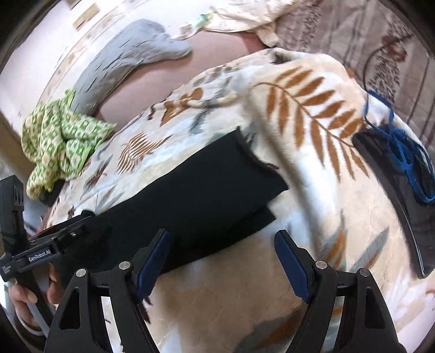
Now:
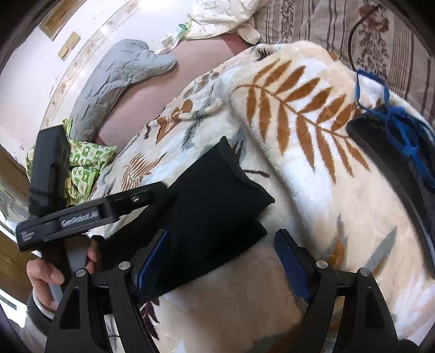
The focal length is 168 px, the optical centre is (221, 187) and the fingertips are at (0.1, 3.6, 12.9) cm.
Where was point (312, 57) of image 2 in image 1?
[331, 70]
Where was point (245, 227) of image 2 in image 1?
[254, 213]
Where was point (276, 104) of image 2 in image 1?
[294, 106]
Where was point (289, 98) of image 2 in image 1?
[306, 103]
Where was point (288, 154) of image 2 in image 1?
[302, 150]
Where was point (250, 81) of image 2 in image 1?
[272, 81]
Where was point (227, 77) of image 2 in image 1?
[248, 73]
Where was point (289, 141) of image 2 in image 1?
[304, 139]
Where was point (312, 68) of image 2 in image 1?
[330, 81]
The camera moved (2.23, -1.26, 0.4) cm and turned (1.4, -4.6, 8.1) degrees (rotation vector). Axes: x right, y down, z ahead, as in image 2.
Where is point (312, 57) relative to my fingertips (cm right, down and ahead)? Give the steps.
Same point in image 1: (331, 70)
Lens distortion: too large to triangulate
Depth by eye ≈ 12.0 cm
Right of the camera ≈ 9.8 cm
Down from the camera ≈ -14.1 cm
Offset = (right, down, depth) − fingertips = (9.8, -14.1, 12.0) − (0.1, 3.6, 12.9) = (9.7, -17.7, -0.9) cm
Would the fingertips close on that exact spot? no
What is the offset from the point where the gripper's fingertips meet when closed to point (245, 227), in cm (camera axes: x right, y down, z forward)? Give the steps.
Same point in image 1: (254, 213)
Lens distortion: small
With the camera's turn undone = (254, 213) rotated by (-1.4, 4.6, -8.1) degrees = (272, 212)
Disparity in x = 272 − 245 = 27 px
Pixels from centre = 272 − 221 = 51 px
Depth = (focal length × move right − pixels from centre × move ahead) / disparity = (168 × 2.23 − 51 × 0.4) / 27 = (374.64 − 20.4) / 27 = 354.24 / 27 = 13.1 cm
Right of the camera = (x − centre x) × depth / focal length = (245 − 221) × 13.1 / 168 = 1.9 cm
Down from the camera = (y − centre y) × depth / focal length = (227 − 187) × 13.1 / 168 = 3.1 cm
Offset = (right, down, depth) − fingertips = (1.9, 3.1, 13.1) − (0.1, 3.6, 12.9) = (1.8, -0.5, 0.2) cm
Would the fingertips close on that exact spot? yes
